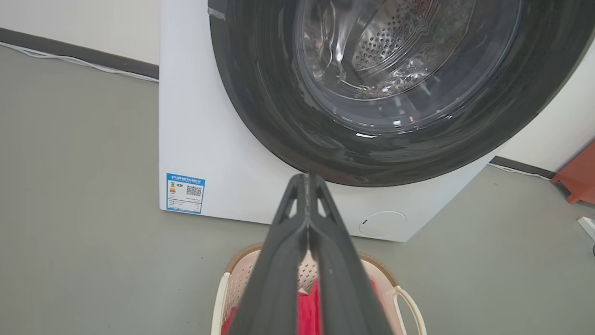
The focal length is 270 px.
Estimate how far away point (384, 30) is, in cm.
38.1
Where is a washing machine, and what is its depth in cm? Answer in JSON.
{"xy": [362, 65], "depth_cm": 40.6}
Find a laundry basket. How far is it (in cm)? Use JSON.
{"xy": [234, 280], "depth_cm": 38.3}
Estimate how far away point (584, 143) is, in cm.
109.0
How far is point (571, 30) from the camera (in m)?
0.323
